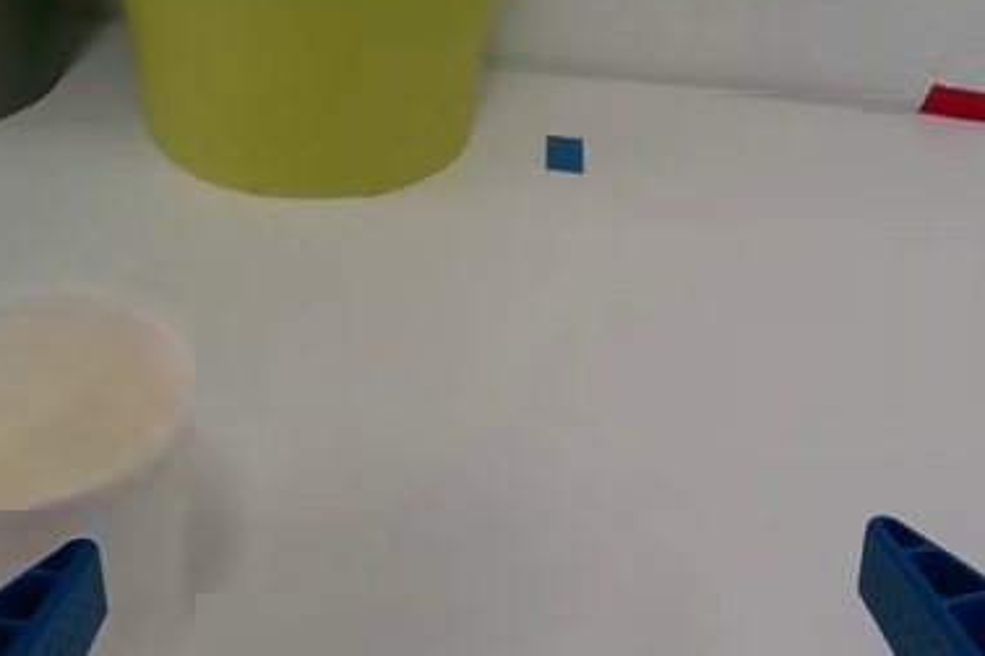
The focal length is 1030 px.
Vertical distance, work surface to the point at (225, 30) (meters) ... 0.08
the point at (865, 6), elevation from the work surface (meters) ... 0.06
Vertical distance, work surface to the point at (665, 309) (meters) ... 0.00
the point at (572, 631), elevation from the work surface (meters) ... 0.00
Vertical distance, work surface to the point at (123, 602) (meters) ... 0.04
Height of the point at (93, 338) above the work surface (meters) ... 0.08
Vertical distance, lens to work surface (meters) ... 0.23
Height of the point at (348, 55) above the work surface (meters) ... 0.07
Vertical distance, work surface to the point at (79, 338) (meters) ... 0.07
